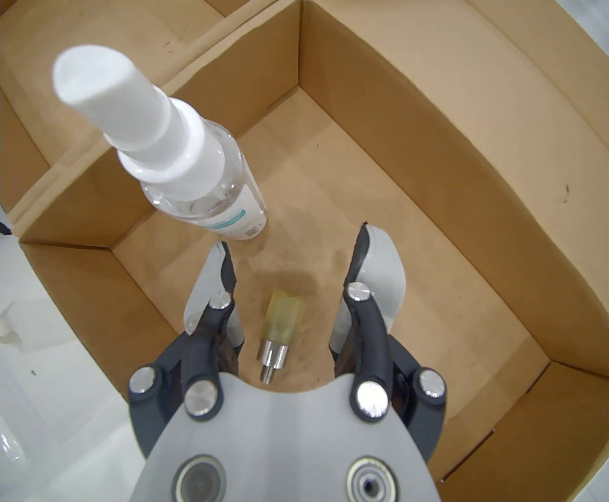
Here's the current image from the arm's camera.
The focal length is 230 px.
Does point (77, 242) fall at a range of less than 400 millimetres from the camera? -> Yes
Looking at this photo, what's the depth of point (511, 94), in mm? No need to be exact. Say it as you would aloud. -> One hundred forty-four millimetres
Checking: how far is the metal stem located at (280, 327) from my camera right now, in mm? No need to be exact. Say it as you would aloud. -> One hundred fifty-five millimetres
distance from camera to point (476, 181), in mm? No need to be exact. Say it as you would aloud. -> One hundred twenty-three millimetres
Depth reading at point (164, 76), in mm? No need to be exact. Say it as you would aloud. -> One hundred seventeen millimetres
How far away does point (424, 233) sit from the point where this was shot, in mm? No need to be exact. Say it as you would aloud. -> One hundred seventy-three millimetres
